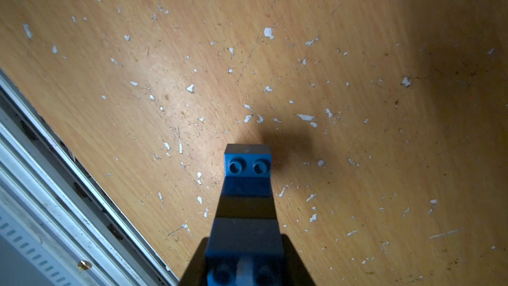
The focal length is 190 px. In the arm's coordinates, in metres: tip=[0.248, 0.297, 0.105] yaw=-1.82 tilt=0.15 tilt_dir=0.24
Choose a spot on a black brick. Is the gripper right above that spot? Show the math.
Black brick: pixel (246, 234)
Spot straight below the gripper: (239, 247)
Gap right in the picture ≈ 0.004 m
Gap up in the picture ≈ 0.014 m
Picture right, in the arm's axes = (cos(yaw), sin(yaw)) = (cos(-1.82), sin(-1.82)) = (-0.247, -0.969)
Picture up, in the arm's axes = (-sin(yaw), cos(yaw)) = (0.969, -0.247)
Move = gap right · picture right + gap up · picture up = 0.004 · (-0.247, -0.969) + 0.014 · (0.969, -0.247) = (0.013, -0.007) m
Goal = tip + move = (0.248, 0.297) + (0.013, -0.007) = (0.261, 0.290) m
Distance to move = √(0.013² + (-0.007)²) = 0.015 m
Lined up (within 0.02 m)? 0.015 < 0.02, so yes
